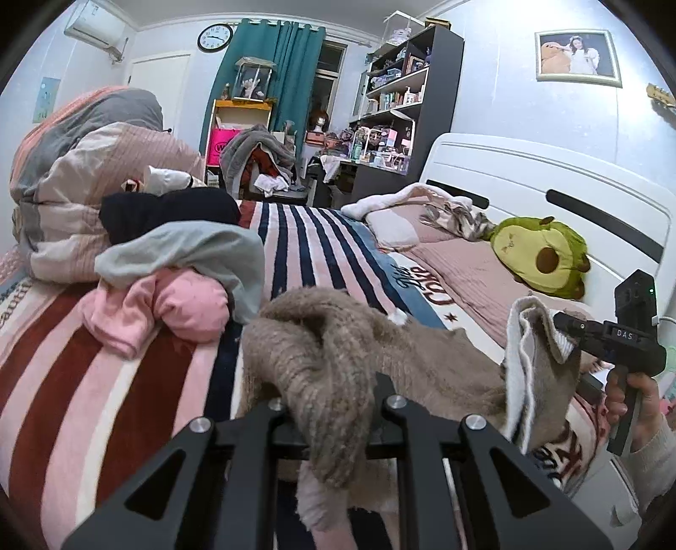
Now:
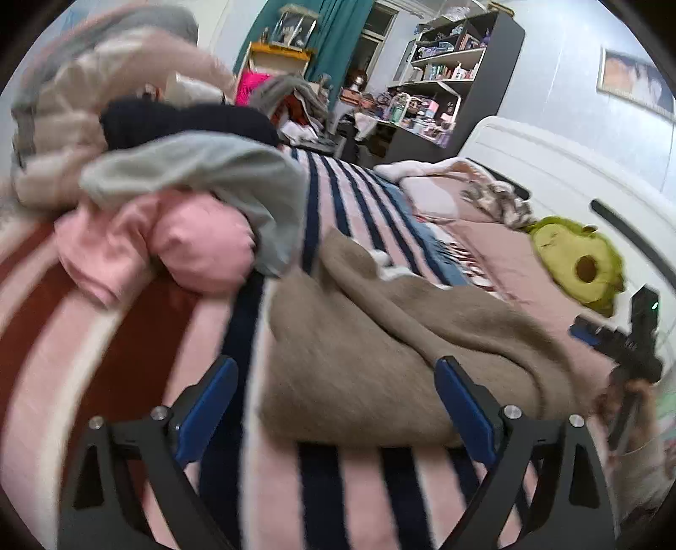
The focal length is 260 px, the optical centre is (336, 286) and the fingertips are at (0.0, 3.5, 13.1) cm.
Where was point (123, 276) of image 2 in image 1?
[138, 334]
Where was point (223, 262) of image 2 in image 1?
[207, 317]
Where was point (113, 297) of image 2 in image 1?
[133, 349]
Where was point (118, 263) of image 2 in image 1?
[134, 325]
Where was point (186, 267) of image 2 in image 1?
[181, 324]
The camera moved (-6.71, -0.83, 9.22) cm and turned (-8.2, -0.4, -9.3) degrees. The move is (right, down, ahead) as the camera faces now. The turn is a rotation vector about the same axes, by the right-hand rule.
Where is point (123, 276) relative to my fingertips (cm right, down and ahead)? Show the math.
Match in image 1: (138, 334)
Lens distortion: too large to triangulate
Estimated depth ≈ 18.9 cm
Right of the camera ≈ -20.6 cm
Down from the camera ≈ -1.0 cm
From the fingertips = (right, down, depth) - fingertips = (-20.6, -1.0, 18.9) - (0.0, 3.5, 13.1) = (-20.6, -4.5, 5.8) cm
Would the fingertips close on that exact spot? no
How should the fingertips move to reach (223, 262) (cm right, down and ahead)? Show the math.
Match in image 1: (207, 317)
Lens distortion: too large to triangulate
Estimated depth ≈ 23.8 cm
Right of the camera ≈ -11.1 cm
Down from the camera ≈ -2.4 cm
From the fingertips = (right, down, depth) - fingertips = (-11.1, -2.4, 23.8) - (0.0, 3.5, 13.1) = (-11.1, -5.9, 10.7) cm
Would the fingertips close on that exact spot? no
